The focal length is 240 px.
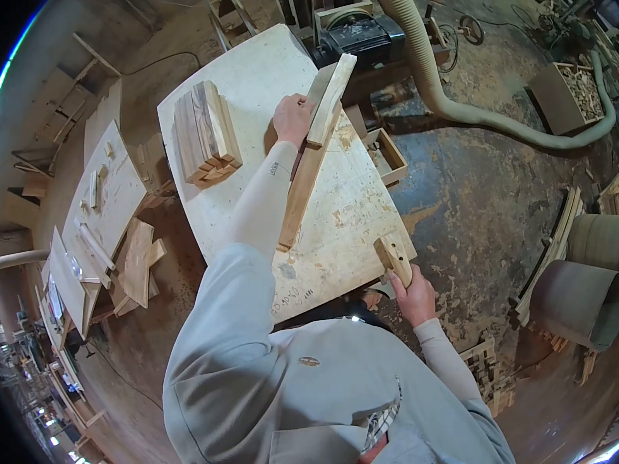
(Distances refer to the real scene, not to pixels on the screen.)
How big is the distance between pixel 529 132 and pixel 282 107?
82.04 inches

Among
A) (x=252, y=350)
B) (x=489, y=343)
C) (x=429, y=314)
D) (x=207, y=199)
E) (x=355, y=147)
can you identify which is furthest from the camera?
(x=489, y=343)

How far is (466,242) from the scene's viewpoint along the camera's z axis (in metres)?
1.36

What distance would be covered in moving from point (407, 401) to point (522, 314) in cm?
181.5

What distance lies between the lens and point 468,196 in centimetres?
133.7

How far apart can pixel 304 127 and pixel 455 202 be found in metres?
1.32

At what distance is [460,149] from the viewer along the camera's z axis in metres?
1.33

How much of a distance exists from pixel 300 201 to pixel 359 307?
3.434 feet

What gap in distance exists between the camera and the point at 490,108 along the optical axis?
1.26 meters

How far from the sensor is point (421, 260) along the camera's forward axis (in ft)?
4.60

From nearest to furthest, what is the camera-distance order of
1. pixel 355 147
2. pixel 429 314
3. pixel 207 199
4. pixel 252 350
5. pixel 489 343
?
pixel 252 350 < pixel 429 314 < pixel 355 147 < pixel 207 199 < pixel 489 343

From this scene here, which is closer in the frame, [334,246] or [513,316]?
[334,246]

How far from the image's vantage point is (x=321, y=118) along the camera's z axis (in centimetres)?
50.4

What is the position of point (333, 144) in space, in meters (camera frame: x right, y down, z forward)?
(0.055, -0.209, 0.544)

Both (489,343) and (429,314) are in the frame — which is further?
(489,343)

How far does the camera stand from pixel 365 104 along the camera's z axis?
1.17 metres

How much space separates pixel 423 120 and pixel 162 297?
2.52m

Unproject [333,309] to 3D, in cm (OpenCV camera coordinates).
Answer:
(13.0, 44.3, 131.4)

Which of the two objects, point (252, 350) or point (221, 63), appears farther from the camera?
point (221, 63)

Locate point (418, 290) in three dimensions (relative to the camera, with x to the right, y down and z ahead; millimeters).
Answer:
(242, 132, 485)

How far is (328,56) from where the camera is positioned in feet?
2.01

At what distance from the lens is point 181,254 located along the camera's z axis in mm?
1729

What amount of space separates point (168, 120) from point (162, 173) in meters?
0.46
